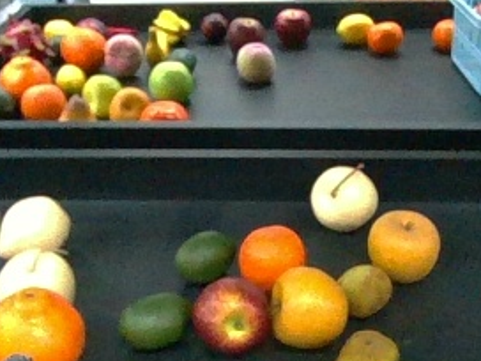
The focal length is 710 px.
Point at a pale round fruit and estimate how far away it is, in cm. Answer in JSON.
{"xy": [343, 195], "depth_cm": 91.5}
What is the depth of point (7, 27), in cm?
154.0
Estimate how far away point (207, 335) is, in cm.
71.0
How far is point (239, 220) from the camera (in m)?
0.959
